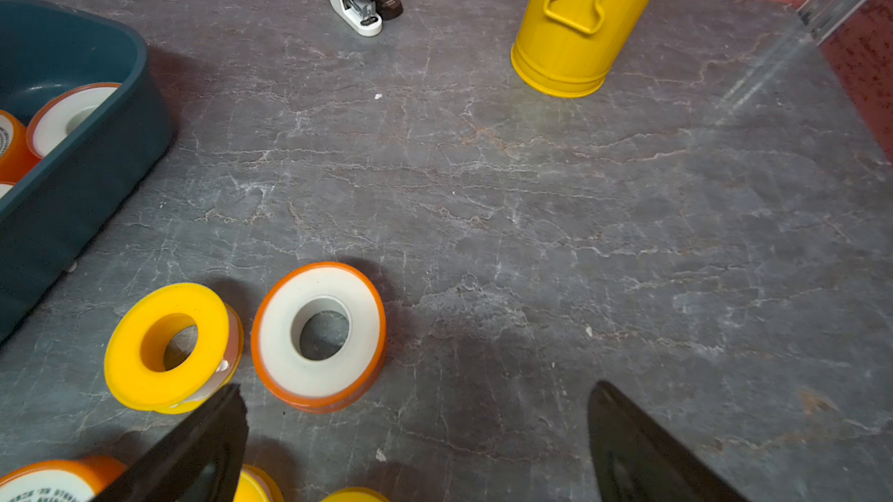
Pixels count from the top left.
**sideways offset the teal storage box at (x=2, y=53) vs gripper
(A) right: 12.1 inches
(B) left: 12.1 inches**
B

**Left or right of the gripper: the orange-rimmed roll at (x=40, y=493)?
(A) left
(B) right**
A

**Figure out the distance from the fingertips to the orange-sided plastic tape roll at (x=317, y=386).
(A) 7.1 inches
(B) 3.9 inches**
B

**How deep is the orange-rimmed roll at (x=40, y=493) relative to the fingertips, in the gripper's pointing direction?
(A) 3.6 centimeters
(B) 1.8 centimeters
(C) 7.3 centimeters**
B

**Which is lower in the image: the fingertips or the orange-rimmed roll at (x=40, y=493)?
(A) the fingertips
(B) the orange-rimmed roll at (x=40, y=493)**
B

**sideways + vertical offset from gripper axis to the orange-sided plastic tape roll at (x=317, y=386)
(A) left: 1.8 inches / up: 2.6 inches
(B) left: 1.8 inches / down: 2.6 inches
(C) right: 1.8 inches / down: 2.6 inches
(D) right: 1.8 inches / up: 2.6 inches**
B

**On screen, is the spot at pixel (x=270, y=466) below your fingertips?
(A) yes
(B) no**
A

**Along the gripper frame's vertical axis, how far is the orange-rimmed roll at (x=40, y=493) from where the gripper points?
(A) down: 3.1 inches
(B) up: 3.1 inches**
A

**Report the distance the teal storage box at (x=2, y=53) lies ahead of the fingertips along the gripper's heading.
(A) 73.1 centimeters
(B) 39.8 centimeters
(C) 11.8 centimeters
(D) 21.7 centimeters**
D

